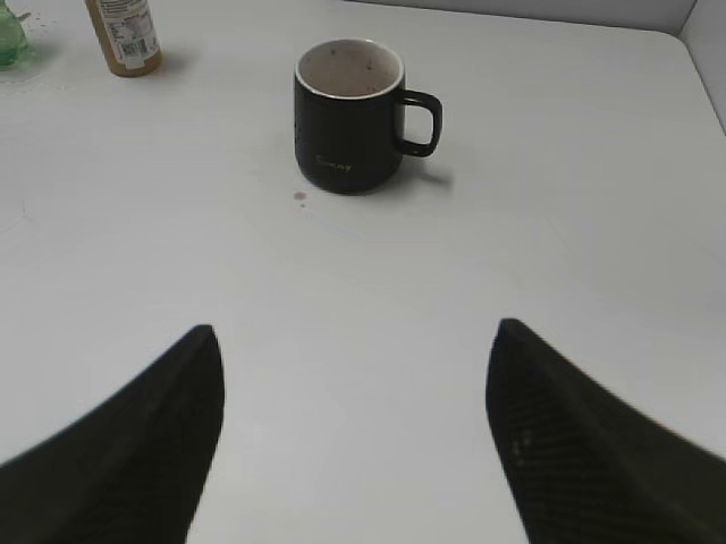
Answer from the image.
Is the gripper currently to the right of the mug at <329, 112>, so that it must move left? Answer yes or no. Yes
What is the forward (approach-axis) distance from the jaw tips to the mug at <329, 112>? About 11.5 in
